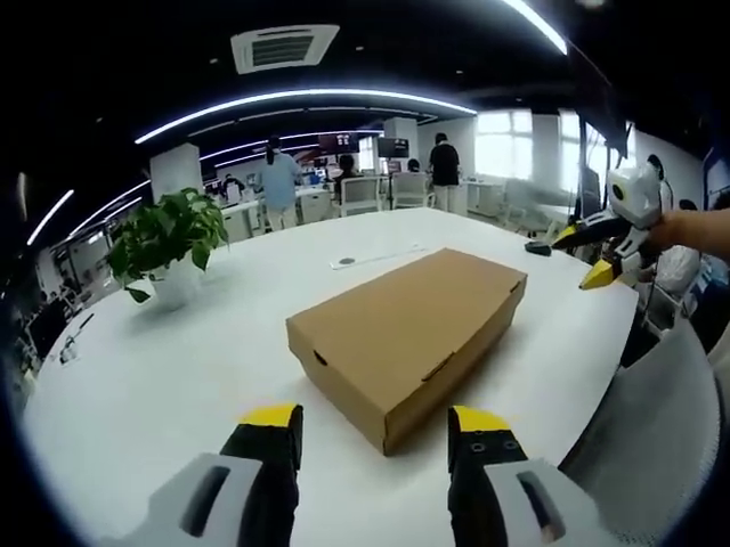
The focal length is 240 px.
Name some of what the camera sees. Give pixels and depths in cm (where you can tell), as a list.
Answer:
- brown cardboard shoe box (405, 331): 22.0 cm
- potted green plant (171, 245)
- grey mesh chair (650, 422)
- round white table (171, 376)

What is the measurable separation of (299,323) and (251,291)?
1.161ft

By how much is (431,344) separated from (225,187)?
6.03 m

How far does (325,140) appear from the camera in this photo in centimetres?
267.2

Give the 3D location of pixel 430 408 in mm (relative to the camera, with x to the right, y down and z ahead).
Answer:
(54, 111, 219)

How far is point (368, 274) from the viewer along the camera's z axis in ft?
1.79

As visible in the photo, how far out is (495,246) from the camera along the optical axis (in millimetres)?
691

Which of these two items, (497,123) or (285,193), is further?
(497,123)

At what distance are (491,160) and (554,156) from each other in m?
1.47

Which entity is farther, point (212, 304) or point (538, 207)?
point (538, 207)

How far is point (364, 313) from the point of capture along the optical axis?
9.75 inches

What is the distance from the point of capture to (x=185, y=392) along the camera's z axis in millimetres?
249

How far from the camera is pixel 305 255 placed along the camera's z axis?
27.21 inches

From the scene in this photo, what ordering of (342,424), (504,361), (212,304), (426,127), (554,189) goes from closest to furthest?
1. (342,424)
2. (504,361)
3. (212,304)
4. (554,189)
5. (426,127)

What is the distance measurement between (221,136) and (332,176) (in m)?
3.95

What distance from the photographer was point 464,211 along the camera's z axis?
376.2cm

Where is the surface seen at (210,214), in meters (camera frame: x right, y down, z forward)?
(-0.424, -0.211, 0.479)

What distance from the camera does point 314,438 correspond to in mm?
213
